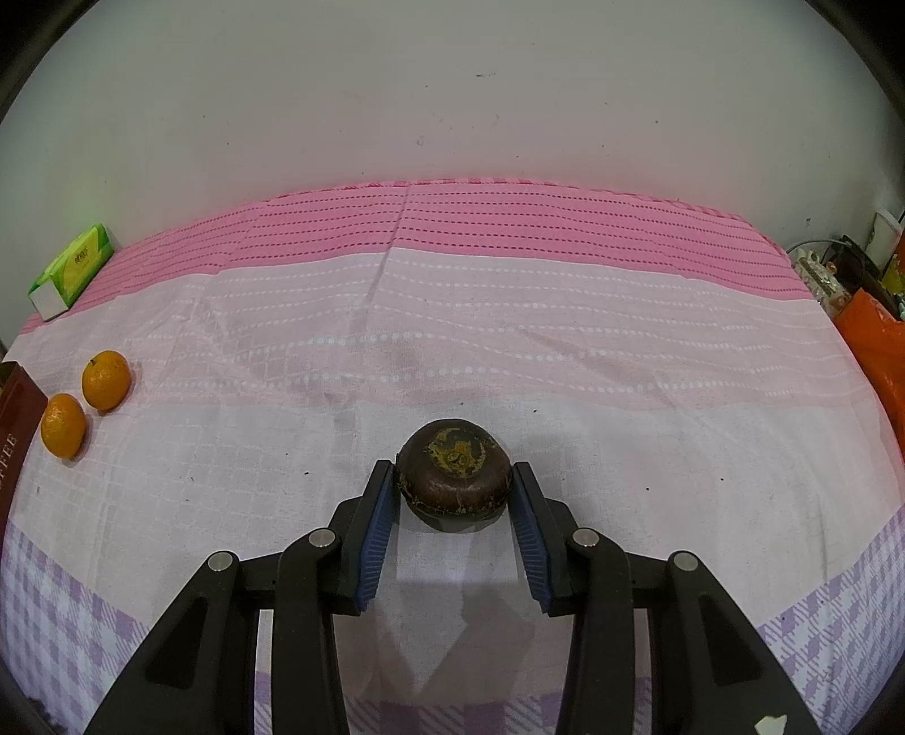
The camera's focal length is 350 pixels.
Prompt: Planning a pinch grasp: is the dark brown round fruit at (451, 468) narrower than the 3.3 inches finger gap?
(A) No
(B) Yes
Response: B

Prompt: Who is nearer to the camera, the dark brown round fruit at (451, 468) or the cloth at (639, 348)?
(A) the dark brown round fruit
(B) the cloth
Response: A

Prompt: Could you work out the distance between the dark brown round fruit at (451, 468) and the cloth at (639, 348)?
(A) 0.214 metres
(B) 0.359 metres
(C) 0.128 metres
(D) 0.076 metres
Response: C

